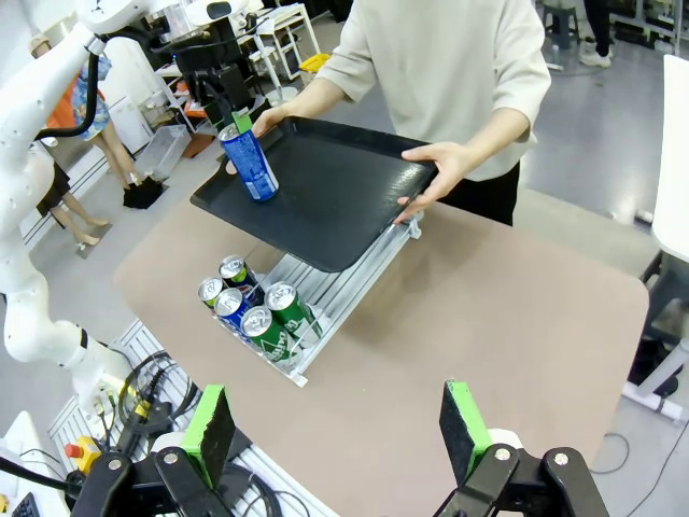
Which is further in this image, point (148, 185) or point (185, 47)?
point (148, 185)

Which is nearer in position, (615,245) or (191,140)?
(615,245)

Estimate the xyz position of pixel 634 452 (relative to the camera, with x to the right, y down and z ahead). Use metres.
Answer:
(1.077, 0.694, 1.040)

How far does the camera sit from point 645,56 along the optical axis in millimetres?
2546

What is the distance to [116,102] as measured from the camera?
328.3 cm

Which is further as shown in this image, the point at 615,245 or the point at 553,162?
the point at 553,162

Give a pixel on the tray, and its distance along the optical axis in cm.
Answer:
[334, 210], 57.7 cm

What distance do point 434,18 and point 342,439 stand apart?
760 mm

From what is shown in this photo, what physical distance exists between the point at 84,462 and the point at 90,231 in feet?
9.604

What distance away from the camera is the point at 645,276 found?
1.324 m

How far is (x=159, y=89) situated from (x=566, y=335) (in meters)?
4.336

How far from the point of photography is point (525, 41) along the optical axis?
22.83 inches

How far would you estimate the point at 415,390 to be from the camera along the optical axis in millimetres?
579

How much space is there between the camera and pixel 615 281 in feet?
1.898

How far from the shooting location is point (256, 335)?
0.551m

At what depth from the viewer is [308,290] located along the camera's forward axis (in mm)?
753

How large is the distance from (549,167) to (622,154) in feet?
1.818

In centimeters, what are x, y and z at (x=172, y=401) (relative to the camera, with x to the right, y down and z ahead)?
(-42.4, 33.1, 85.6)
